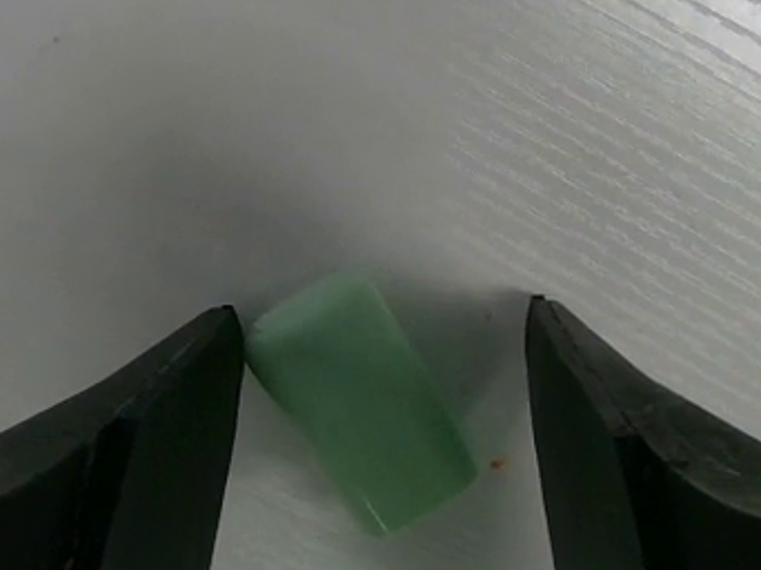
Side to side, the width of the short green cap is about 1 in.
